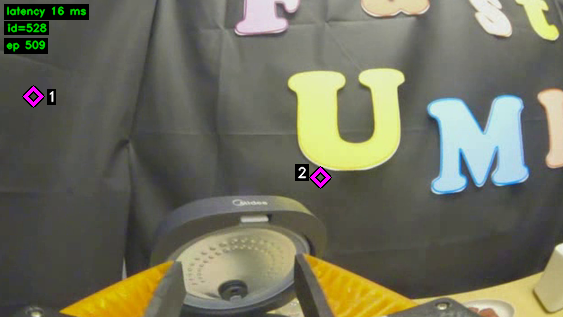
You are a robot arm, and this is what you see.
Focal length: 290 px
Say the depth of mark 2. Approx. 82.0 cm
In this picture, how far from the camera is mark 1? Approx. 54.6 cm
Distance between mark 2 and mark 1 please Approx. 85.8 cm
